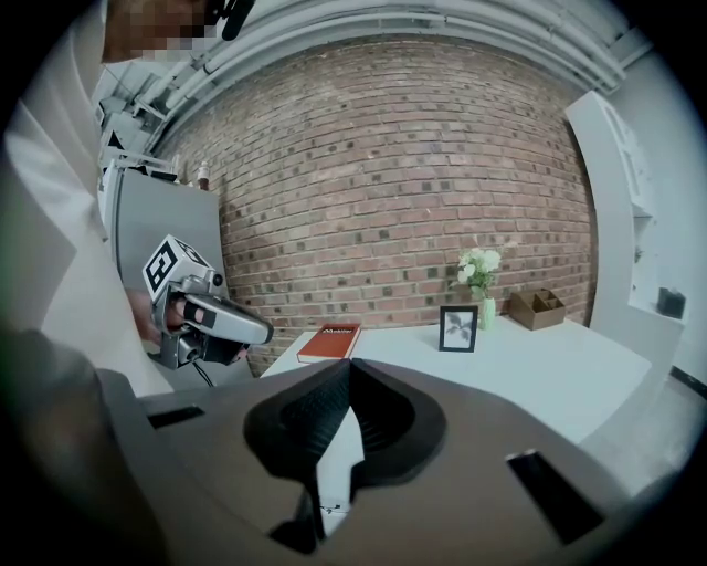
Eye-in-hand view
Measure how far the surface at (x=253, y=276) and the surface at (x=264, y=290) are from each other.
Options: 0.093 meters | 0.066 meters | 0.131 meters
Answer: 0.093 meters
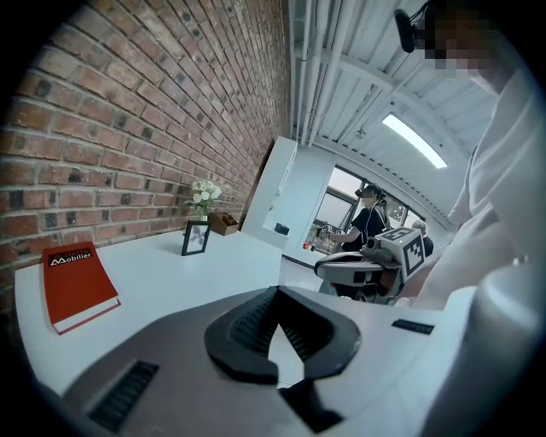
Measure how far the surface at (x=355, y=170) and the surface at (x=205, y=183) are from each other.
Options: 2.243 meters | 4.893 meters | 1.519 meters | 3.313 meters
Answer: 3.313 meters
